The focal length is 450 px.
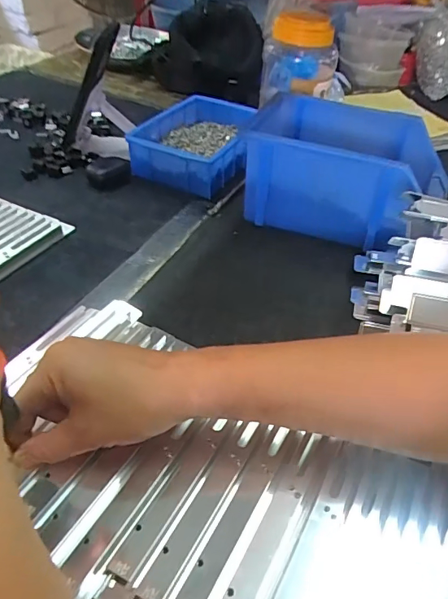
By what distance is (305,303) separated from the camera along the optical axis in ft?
1.561

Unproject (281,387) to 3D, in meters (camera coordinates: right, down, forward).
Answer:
(0.038, 0.058, 0.287)

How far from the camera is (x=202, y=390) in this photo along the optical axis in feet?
0.946

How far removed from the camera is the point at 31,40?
2131mm

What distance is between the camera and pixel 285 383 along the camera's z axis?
28.7cm

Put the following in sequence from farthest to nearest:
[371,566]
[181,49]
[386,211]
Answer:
[181,49], [386,211], [371,566]

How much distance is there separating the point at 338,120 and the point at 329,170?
121 mm

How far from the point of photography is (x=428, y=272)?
1.322 ft

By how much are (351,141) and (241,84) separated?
29.9 cm

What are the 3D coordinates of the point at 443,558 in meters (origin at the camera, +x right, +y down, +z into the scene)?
(0.144, 0.169, 0.270)

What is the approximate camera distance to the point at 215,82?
82.2 cm

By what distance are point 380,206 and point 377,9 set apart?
0.571 metres

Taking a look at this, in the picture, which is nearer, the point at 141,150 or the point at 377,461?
the point at 377,461

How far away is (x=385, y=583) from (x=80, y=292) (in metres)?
0.381

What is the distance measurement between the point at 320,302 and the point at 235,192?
226mm

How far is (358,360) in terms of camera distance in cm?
28.8

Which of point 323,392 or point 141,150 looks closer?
point 323,392

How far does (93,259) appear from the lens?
51.8cm

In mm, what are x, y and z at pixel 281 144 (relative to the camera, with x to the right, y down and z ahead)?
(64, -165, 505)

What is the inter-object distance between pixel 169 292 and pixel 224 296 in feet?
0.187

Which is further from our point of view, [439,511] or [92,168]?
[92,168]

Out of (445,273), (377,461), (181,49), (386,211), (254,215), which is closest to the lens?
(377,461)

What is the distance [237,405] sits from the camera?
29.1cm
